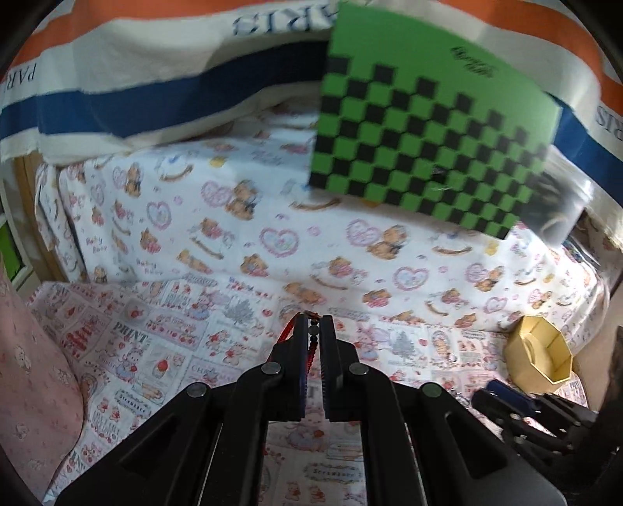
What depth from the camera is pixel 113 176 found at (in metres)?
0.189

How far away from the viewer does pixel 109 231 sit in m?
0.236

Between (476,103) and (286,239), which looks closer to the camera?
(476,103)

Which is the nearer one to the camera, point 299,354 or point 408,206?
point 299,354

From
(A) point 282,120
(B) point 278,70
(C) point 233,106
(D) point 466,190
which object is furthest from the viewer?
(A) point 282,120

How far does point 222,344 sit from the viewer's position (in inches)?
7.89

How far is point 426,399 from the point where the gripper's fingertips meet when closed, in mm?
82

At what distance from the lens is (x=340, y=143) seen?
0.134m

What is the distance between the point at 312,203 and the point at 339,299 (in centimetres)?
11.1

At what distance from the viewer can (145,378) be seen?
15.7 centimetres

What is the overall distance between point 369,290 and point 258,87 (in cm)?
23.9

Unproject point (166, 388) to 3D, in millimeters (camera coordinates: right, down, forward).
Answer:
(-123, 110, 156)

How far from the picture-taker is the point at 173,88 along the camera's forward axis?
0.459 ft

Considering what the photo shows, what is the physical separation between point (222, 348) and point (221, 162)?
0.539ft

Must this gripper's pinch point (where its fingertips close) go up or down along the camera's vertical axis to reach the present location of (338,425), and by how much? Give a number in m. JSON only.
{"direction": "down", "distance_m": 0.096}

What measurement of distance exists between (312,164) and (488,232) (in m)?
0.147

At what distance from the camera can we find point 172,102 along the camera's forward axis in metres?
0.156

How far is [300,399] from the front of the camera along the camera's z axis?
65 mm

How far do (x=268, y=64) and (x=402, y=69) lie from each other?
0.440 feet

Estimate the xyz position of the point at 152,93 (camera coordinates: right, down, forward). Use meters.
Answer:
(-0.139, -0.147, 0.137)

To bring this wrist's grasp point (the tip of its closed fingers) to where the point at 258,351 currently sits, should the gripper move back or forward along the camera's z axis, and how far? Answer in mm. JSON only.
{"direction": "forward", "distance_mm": 71}

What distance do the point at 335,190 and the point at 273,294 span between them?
144 mm

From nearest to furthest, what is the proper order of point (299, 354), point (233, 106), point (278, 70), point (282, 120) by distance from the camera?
1. point (299, 354)
2. point (278, 70)
3. point (233, 106)
4. point (282, 120)

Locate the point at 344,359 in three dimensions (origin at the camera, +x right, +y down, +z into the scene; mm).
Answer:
(13, 38, 86)

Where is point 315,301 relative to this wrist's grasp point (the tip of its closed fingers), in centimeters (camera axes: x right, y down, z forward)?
(0.6, 1.0, 12.5)

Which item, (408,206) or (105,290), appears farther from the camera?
(105,290)

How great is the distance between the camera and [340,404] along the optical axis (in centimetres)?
6.5
